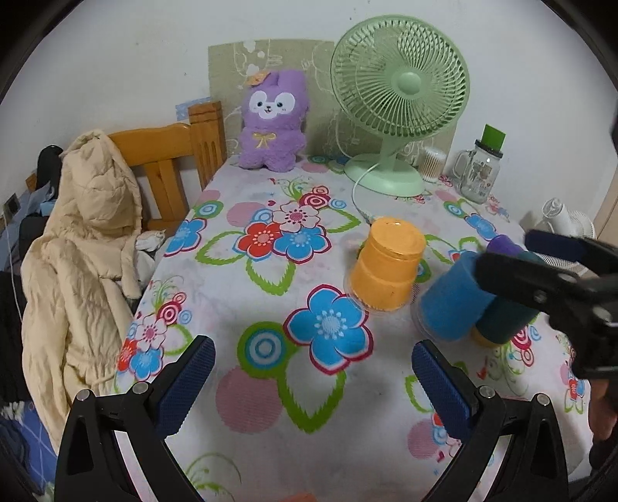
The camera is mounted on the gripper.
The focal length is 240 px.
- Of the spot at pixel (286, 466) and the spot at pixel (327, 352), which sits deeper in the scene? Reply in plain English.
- Of the spot at pixel (286, 466) and the spot at pixel (327, 352), the one with the larger depth is the spot at pixel (327, 352).
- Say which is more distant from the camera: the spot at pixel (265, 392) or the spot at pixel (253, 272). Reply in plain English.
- Measured from the camera, the farther of the spot at pixel (265, 392) and the spot at pixel (253, 272) is the spot at pixel (253, 272).
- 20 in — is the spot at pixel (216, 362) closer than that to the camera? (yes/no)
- yes
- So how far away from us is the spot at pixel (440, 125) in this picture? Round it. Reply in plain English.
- The range from the camera to the spot at pixel (440, 125) is 12 in.
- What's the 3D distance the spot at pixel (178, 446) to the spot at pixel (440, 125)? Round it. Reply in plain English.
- The actual distance between the spot at pixel (178, 446) and the spot at pixel (440, 125) is close to 21 in.
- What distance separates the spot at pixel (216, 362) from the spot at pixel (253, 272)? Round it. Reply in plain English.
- The distance of the spot at pixel (216, 362) from the spot at pixel (253, 272) is about 4 in.
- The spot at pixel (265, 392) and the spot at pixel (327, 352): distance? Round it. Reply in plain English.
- The actual distance between the spot at pixel (265, 392) and the spot at pixel (327, 352) is close to 3 in.
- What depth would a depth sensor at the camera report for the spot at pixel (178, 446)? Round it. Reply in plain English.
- The spot at pixel (178, 446) appears at a camera distance of 5 in.
